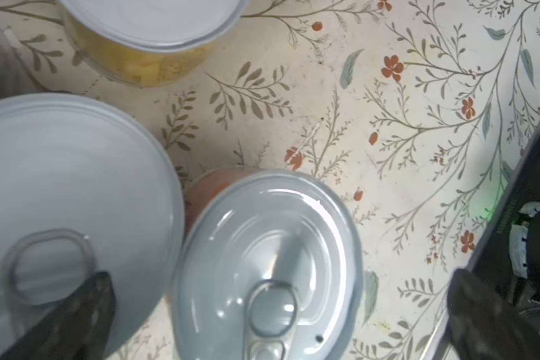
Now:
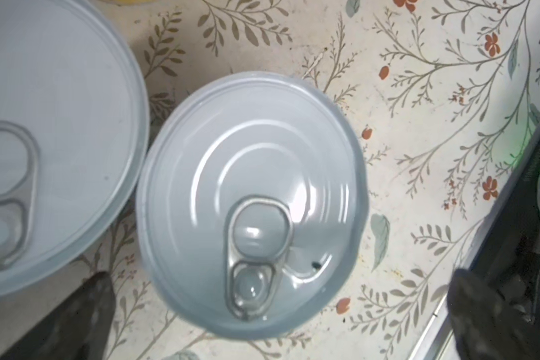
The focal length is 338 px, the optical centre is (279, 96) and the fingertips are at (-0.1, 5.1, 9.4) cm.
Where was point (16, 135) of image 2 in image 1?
[74, 241]
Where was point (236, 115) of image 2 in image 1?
[253, 210]
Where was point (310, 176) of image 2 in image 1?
[313, 258]
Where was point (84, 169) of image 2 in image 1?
[129, 267]
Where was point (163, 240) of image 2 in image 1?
[191, 325]
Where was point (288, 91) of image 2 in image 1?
[294, 183]
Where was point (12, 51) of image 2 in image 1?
[71, 167]
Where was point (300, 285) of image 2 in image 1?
[305, 357]
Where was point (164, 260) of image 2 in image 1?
[191, 344]
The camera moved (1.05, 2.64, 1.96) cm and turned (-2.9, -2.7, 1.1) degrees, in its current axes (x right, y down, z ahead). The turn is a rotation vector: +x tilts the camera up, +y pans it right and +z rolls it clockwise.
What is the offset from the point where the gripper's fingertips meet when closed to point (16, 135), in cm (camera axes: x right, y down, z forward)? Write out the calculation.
Match in image 1: (74, 241)
Lens distortion: small, but non-square pixels can throw off triangulation
Estimated depth: about 8.4 cm
Right of the camera = (x - centre x) * depth / focal length = (16 - 279) * 8.4 / 338 = -6.5 cm
Down from the camera = (y - centre y) * depth / focal length = (135 - 96) * 8.4 / 338 = 1.0 cm
From the fingertips = (right, down, depth) - fingertips = (-6.5, 1.0, 8.4) - (-0.1, 5.1, 9.4) = (-6.4, -4.1, -1.0) cm
Between the fingers? no
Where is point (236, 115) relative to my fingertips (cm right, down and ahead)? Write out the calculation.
Match in image 1: (253, 210)
Lens distortion: small, but non-square pixels can throw off triangulation
Estimated depth: about 10.5 cm
Right of the camera = (x - centre x) * depth / focal length = (236 - 279) * 10.5 / 338 = -1.3 cm
Down from the camera = (y - centre y) * depth / focal length = (115 - 96) * 10.5 / 338 = 0.6 cm
From the fingertips = (right, down, depth) - fingertips = (-1.3, 0.6, 10.5) - (-0.1, 5.1, 9.4) = (-1.2, -4.5, 1.1) cm
Between the fingers? no
